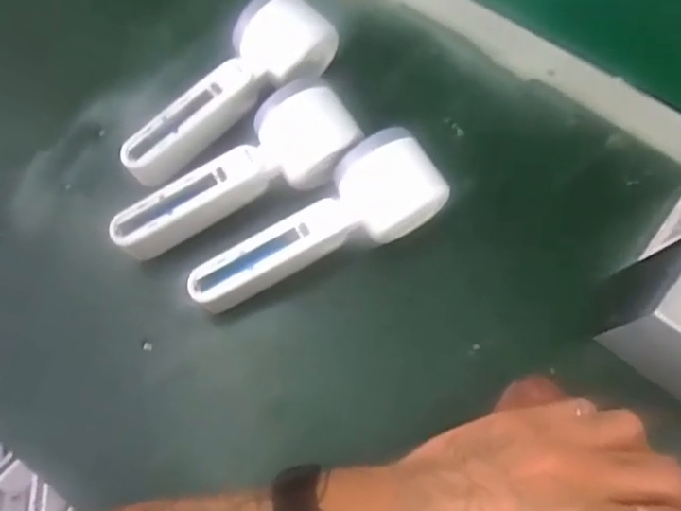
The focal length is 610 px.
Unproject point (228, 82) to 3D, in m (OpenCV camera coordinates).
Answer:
(-0.074, -0.113, 0.390)

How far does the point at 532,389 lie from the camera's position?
1.152 feet

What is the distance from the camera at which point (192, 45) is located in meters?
0.467

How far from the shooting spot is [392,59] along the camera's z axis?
44.4cm

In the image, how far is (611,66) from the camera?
0.800m

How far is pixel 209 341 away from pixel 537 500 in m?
0.207

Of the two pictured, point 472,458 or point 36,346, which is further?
point 36,346

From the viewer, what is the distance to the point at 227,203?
385mm

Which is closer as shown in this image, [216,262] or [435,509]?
[435,509]

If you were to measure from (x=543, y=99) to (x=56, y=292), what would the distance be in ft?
1.150

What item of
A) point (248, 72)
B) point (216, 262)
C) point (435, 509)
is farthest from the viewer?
point (248, 72)

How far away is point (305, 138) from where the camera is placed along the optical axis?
378mm

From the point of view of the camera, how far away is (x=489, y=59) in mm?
439

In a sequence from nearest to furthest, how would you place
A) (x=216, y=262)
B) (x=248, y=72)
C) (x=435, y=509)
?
(x=435, y=509) → (x=216, y=262) → (x=248, y=72)

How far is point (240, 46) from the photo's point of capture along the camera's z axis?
15.87 inches

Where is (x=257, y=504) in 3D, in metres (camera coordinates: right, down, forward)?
(-0.040, 0.118, 0.302)

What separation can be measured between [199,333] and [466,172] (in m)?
0.207

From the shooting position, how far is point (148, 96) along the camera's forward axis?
44.7 cm

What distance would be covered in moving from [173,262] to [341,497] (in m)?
0.181

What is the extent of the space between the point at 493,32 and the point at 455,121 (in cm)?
7.8

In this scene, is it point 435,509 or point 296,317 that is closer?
point 435,509

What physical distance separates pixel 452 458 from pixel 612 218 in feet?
0.673

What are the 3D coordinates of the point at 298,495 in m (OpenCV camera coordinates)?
(-0.021, 0.113, 0.302)
